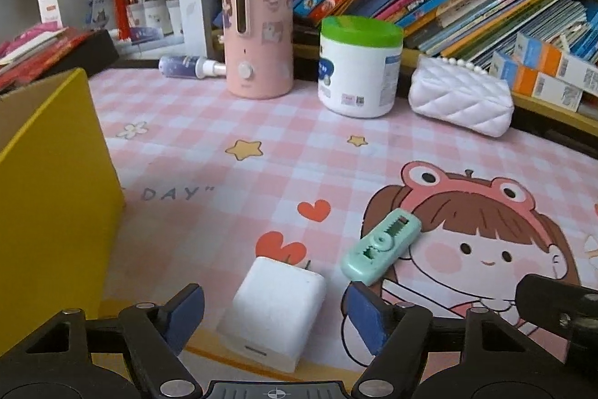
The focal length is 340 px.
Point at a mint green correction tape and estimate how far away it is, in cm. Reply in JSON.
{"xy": [381, 253], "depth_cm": 20.5}
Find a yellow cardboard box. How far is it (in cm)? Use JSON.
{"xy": [18, 230], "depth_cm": 11.7}
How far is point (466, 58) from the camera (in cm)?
40.4
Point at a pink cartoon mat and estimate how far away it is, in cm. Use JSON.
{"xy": [232, 130], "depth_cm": 34.5}
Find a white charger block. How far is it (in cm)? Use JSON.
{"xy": [275, 319], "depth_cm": 16.2}
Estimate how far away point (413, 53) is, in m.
0.423
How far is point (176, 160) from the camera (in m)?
0.308
